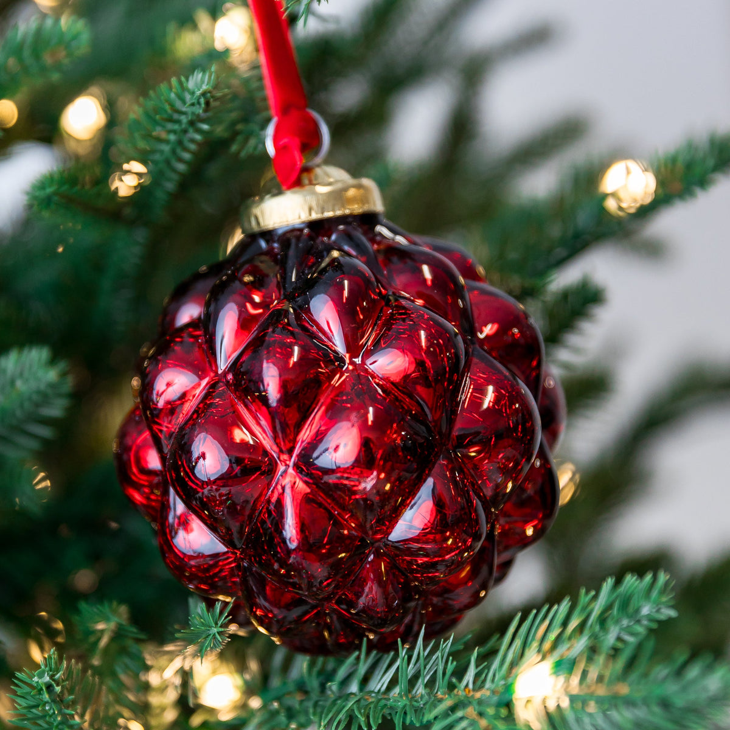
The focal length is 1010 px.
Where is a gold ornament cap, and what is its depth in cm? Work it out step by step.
Pixel: (311, 200)
Opposite edges: (242, 213), (378, 188)
Size in pixels = √((378 - 242)² + (213 - 188)²) = 138 px
Real size ≈ 2.7 cm
Depth = focal length × real size / size in pixels = 1010 × 2.7 / 138 = 19.8 cm
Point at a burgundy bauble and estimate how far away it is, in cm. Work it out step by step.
Pixel: (342, 434)
Opposite edges: (137, 408), (550, 459)
Size in pixels = √((550 - 137)² + (459 - 408)²) = 416 px
Real size ≈ 7.5 cm
Depth = focal length × real size / size in pixels = 1010 × 7.5 / 416 = 18.2 cm
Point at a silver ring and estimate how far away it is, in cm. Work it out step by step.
Pixel: (322, 140)
Opposite edges: (264, 137), (329, 142)
Size in pixels = √((329 - 264)² + (142 - 137)²) = 65 px
Real size ≈ 1.3 cm
Depth = focal length × real size / size in pixels = 1010 × 1.3 / 65 = 20.2 cm
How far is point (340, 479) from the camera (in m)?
0.17
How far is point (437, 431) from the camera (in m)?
0.18
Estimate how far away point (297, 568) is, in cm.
17.6
